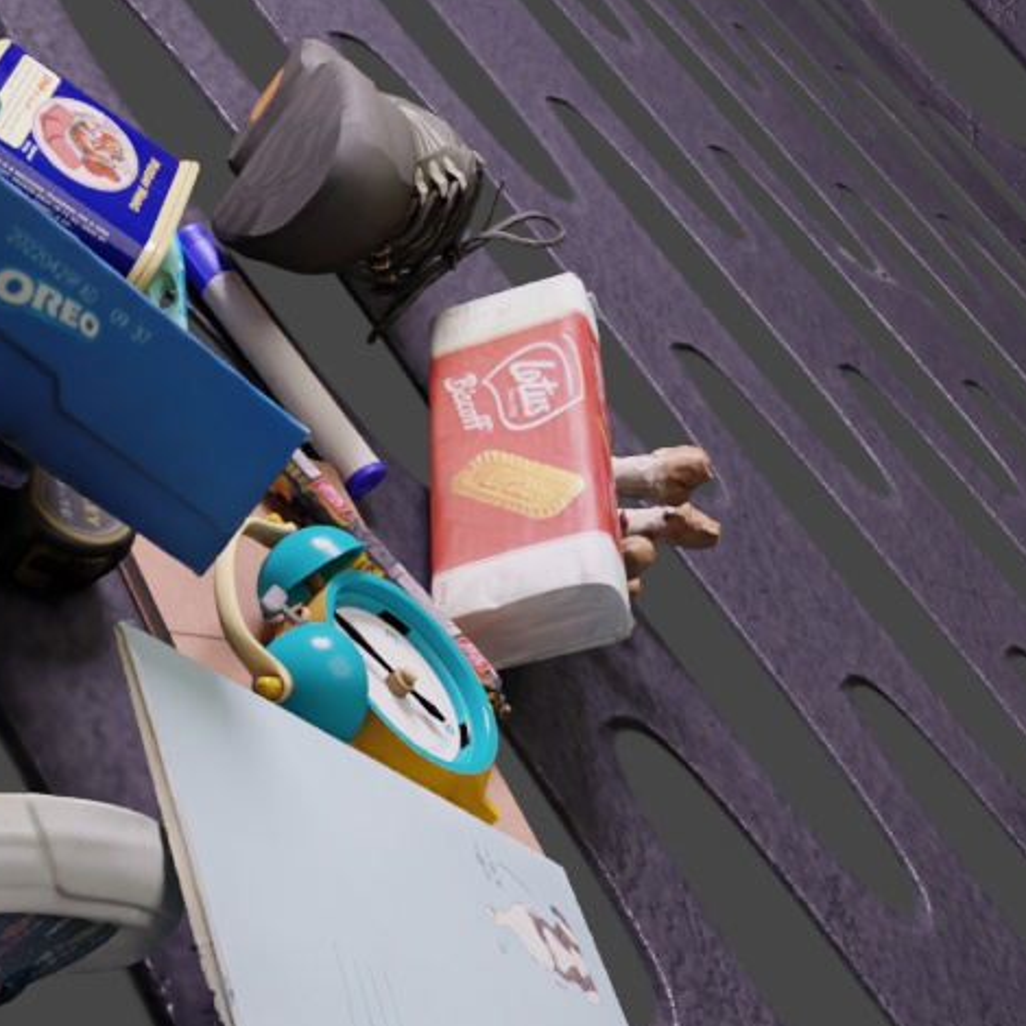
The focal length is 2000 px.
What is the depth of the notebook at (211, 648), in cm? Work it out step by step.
Opposite edges: (218, 554), (537, 848)
True size parallel to the image plane ≈ 15.7 cm
Size in the image = √((537 − 218)² + (848 − 554)²) = 434 px
Distance = focal length × true size / size in the image = 2000 × 15.7 / 434 = 72.4 cm
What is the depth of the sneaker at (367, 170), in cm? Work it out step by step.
Opposite edges: (282, 65), (556, 246)
True size parallel to the image plane ≈ 14.9 cm
Size in the image = √((556 − 282)² + (246 − 65)²) = 328 px
Distance = focal length × true size / size in the image = 2000 × 14.9 / 328 = 90.9 cm
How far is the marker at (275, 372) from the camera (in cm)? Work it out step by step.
Opposite edges: (178, 231), (373, 488)
True size parallel to the image plane ≈ 13.7 cm
Size in the image = √((373 − 178)² + (488 − 231)²) = 323 px
Distance = focal length × true size / size in the image = 2000 × 13.7 / 323 = 84.8 cm
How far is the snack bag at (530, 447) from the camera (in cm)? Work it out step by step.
Opposite edges: (497, 292), (542, 662)
True size parallel to the image plane ≈ 15.8 cm
Size in the image = √((542 − 497)² + (662 − 292)²) = 373 px
Distance = focal length × true size / size in the image = 2000 × 15.8 / 373 = 84.7 cm
